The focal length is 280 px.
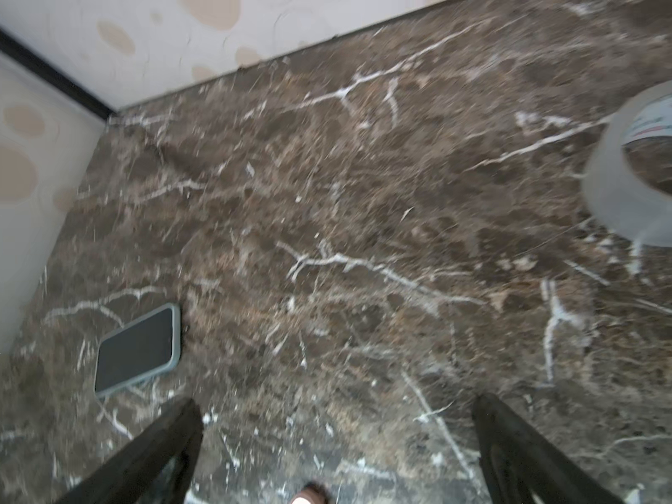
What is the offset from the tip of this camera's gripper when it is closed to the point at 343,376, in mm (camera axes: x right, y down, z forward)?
(7, 58, 168)

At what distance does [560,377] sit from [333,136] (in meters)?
0.316

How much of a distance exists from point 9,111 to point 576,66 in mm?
920

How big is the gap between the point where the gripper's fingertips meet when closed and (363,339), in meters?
0.174

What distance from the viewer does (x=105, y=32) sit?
50.4cm

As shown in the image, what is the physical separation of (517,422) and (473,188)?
8.97 inches

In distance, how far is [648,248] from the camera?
0.203m

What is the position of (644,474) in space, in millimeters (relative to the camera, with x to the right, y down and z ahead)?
(189, 128, 172)

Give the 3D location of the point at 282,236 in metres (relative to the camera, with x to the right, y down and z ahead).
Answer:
(-0.064, -0.018, 0.340)

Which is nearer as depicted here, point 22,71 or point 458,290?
point 458,290

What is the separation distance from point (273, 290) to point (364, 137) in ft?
0.655

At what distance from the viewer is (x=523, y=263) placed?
9.12 inches

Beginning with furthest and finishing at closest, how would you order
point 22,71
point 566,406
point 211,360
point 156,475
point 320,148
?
point 22,71 → point 320,148 → point 211,360 → point 566,406 → point 156,475

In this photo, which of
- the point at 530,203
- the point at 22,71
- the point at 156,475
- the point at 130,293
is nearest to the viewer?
the point at 156,475

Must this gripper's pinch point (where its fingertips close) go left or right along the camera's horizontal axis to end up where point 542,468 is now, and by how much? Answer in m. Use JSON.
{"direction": "right", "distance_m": 0.048}

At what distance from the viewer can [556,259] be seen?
0.732ft

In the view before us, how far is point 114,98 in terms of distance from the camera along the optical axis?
25.70 inches

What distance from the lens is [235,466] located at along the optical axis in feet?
0.912

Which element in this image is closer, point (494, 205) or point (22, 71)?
point (494, 205)

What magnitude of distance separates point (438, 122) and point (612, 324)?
22.3cm

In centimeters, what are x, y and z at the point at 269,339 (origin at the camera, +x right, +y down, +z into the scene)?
(-7.1, 8.8, 30.5)

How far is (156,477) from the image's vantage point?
0.250ft

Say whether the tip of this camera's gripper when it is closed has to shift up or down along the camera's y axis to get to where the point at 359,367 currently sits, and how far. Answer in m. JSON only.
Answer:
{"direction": "down", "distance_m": 0.049}

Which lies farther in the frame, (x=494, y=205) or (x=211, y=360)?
(x=211, y=360)

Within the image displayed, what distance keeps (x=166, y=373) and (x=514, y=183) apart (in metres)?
0.430

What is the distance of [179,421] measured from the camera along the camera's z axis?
0.280ft

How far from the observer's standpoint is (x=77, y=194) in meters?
0.589
